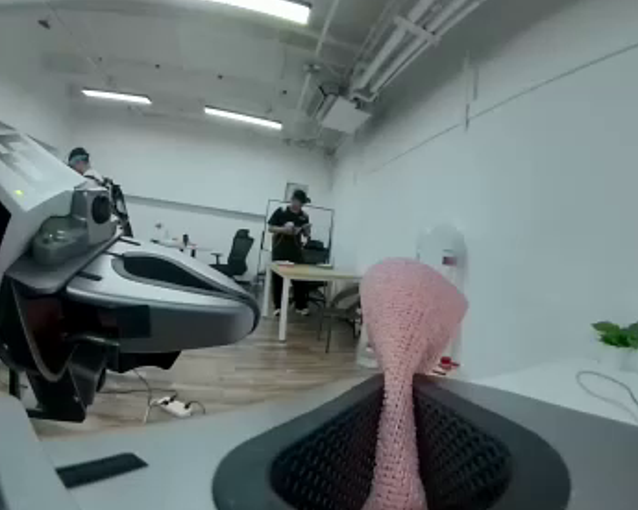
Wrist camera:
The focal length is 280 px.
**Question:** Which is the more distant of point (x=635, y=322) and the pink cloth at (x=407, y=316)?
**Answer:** point (x=635, y=322)

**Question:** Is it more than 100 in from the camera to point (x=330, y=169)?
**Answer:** Yes

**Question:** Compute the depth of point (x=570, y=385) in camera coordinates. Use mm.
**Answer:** 589

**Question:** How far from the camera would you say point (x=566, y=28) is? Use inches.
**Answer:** 32.9

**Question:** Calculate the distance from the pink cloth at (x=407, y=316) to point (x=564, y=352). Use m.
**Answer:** 1.353

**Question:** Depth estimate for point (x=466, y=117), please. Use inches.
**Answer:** 68.2

